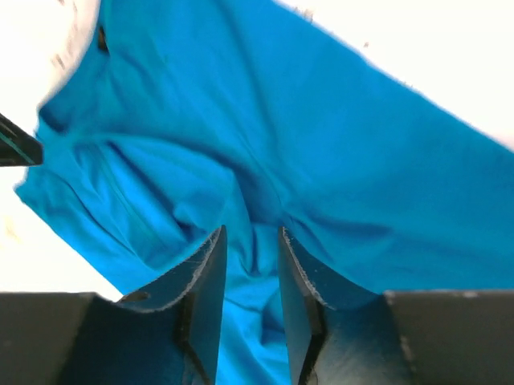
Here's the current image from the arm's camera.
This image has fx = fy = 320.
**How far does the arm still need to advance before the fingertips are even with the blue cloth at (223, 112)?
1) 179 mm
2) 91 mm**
2) 91 mm

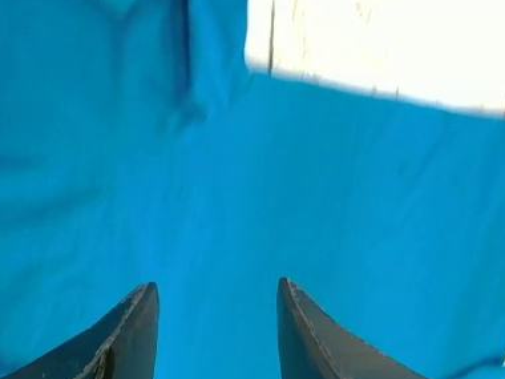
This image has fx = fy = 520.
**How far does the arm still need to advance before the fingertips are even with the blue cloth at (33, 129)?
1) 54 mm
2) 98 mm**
2) 98 mm

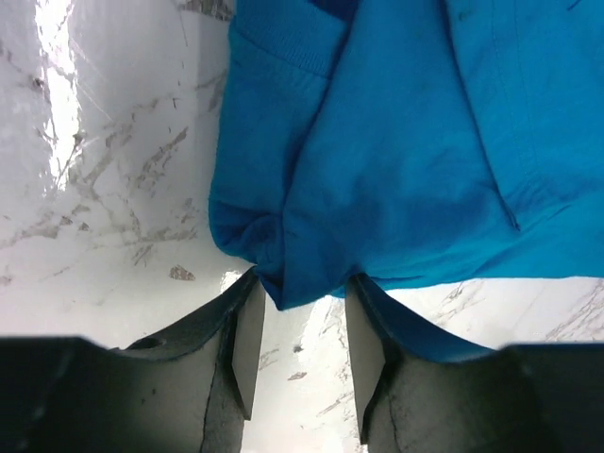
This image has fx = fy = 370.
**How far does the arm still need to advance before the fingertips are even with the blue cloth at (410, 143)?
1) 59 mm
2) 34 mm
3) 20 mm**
2) 34 mm

